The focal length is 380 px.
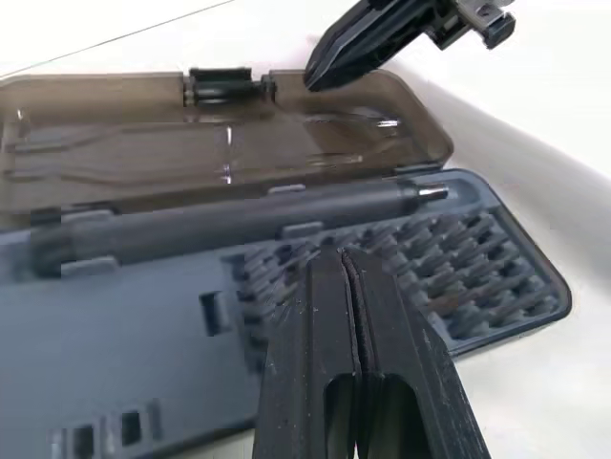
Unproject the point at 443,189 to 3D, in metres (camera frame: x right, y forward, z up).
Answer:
(0.063, 0.175, 0.019)

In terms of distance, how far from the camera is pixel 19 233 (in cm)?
13.3

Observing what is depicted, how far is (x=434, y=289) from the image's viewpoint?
14.4 cm

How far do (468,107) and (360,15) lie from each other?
0.099 meters

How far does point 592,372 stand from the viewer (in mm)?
140

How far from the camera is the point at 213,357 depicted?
0.118 meters

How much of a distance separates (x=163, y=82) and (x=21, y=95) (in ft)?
0.219

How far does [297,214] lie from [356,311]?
8.3 centimetres

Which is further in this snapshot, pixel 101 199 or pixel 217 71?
pixel 217 71

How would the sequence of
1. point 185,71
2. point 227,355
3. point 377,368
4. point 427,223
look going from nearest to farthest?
1. point 377,368
2. point 227,355
3. point 427,223
4. point 185,71

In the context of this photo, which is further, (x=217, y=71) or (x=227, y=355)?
(x=217, y=71)

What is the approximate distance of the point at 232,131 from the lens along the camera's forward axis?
7.72 inches

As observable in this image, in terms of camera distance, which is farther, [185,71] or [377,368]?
[185,71]

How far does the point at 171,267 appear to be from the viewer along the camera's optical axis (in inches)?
5.24

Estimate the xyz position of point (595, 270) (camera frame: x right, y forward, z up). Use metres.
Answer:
(0.136, 0.178, -0.018)

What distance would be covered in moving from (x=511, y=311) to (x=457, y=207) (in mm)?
51

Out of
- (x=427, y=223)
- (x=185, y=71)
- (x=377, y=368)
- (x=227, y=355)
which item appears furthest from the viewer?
(x=185, y=71)

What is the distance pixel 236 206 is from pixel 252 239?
0.014 meters

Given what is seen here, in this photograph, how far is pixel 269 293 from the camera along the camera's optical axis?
0.440 feet

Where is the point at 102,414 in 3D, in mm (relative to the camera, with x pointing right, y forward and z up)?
(-55, 103, -50)

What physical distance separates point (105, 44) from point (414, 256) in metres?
0.220

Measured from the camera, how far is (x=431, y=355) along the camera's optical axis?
63 mm

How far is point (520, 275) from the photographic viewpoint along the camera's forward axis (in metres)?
0.153
